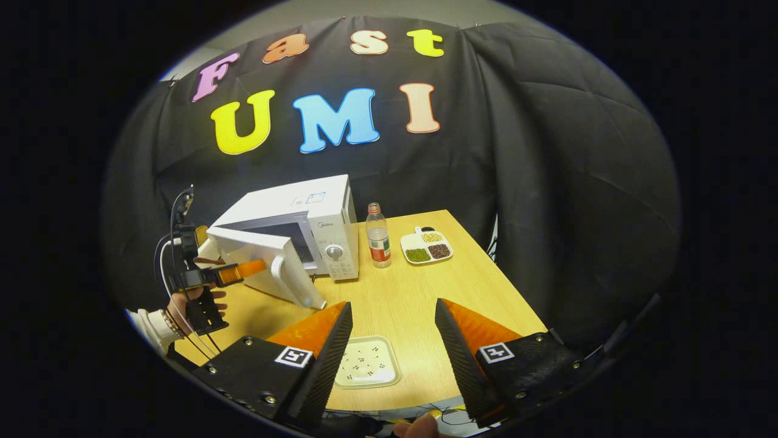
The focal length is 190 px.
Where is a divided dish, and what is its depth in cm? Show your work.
Location: (425, 246)
Endpoints: (402, 249), (447, 239)
Apparent span = sqrt((447 - 402)**2 + (249 - 239)**2) = 46 px
Actual span ~ 15.2 cm
Distance = focal length * actual span / apparent span = 190 * 15.2 / 46 = 62.8 cm
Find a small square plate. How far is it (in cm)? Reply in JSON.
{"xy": [364, 363], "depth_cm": 30.1}
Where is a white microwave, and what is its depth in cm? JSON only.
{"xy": [304, 210], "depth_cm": 42.9}
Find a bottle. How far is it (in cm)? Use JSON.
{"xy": [378, 236], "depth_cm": 51.0}
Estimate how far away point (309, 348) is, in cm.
7.7
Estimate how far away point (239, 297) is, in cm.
43.9
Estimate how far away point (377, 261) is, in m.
0.559
